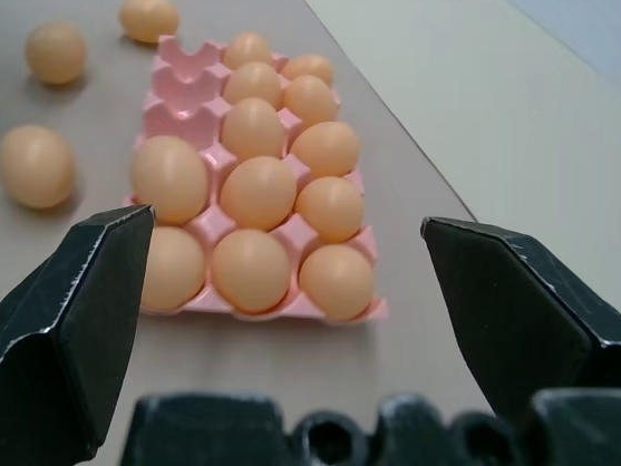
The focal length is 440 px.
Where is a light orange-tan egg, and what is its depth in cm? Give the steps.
Pixel: (250, 262)
Edge pixels: (222, 240), (281, 299)
Size in pixels = √((281 − 222)² + (299 − 240)²) = 83 px
Actual size ≈ 4.0 cm
Depth = focal length × actual size / size in pixels = 440 × 4.0 / 83 = 21.2 cm
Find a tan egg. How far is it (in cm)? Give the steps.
Pixel: (35, 158)
Edge pixels: (36, 126), (36, 207)
Size in pixels = 207 − 126 = 81 px
Actual size ≈ 4.5 cm
Depth = focal length × actual size / size in pixels = 440 × 4.5 / 81 = 24.4 cm
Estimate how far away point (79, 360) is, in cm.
6.1
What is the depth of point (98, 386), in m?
0.07
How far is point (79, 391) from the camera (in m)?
0.06
